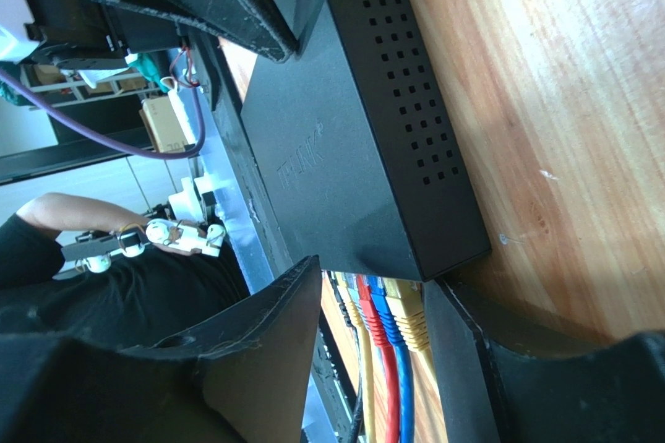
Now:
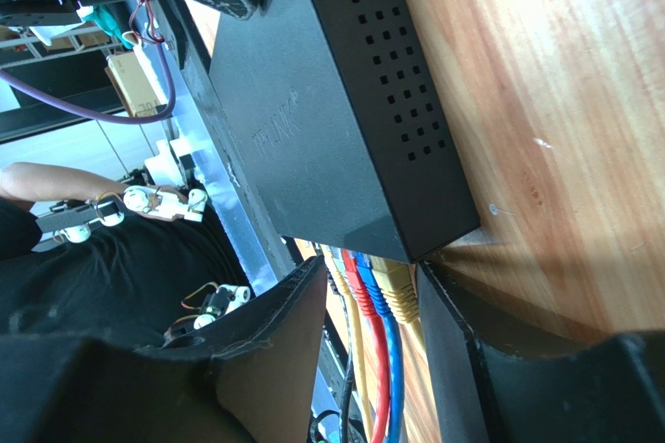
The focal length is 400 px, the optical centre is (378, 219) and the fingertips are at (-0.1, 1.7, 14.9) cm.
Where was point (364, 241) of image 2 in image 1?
[379, 263]
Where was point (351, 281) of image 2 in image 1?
[365, 311]
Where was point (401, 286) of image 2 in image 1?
[414, 313]
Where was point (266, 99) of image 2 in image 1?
[293, 132]
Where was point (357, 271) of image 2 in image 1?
[371, 299]
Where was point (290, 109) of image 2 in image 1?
[315, 140]
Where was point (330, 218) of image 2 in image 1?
[347, 243]
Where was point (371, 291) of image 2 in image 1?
[384, 319]
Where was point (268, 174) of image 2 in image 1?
[289, 205]
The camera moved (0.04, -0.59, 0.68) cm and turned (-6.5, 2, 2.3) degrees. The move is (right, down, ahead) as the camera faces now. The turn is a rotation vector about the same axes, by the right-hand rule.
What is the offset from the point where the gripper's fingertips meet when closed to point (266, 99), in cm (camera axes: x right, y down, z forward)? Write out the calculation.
In image 1: (293, 132)
Lens distortion: small, but the parallax is too slight for a reliable depth
Depth by eye ≈ 14.9 cm
Right of the camera = (x - centre x) * depth / focal length = (266 - 378) * 14.9 / 400 = -4.2 cm
Down from the camera = (y - centre y) * depth / focal length = (99 - 219) * 14.9 / 400 = -4.5 cm
From the fingertips = (right, down, depth) - fingertips = (-4.2, -4.5, 14.9) - (-0.1, 1.7, 14.9) = (-4.1, -6.2, 0.0) cm
Is that point where the fingertips would close? no
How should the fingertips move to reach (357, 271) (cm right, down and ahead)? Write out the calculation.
In image 1: (371, 299)
Lens distortion: small
Without the rotation = (371, 299) rotated by (6.5, -2, -2.3) degrees = (359, 253)
Shift in y = 253 - 271 = -18 px
Pixels from centre = 253 - 219 = 34 px
Depth = (focal length * move down - pixels from centre * move ahead) / shift = (400 * (-0.59) - 34 * 0.68) / (-18) = (-236 - 23.12) / (-18) = -259.12 / (-18) = 14.4 cm
Right of the camera = (x - centre x) * depth / focal length = (357 - 378) * 14.4 / 400 = -0.8 cm
Down from the camera = (y - centre y) * depth / focal length = (271 - 219) * 14.4 / 400 = 1.9 cm
From the fingertips = (right, down, depth) - fingertips = (-0.8, 1.9, 14.4) - (-0.1, 1.7, 14.9) = (-0.7, 0.2, -0.5) cm
Is that point where the fingertips would close? yes
